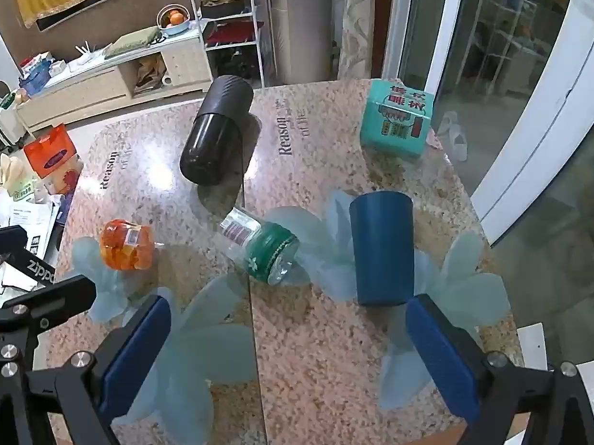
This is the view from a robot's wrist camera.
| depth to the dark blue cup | 29.6 centimeters |
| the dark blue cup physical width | 6.4 centimeters |
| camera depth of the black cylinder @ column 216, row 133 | 38.4 centimeters |
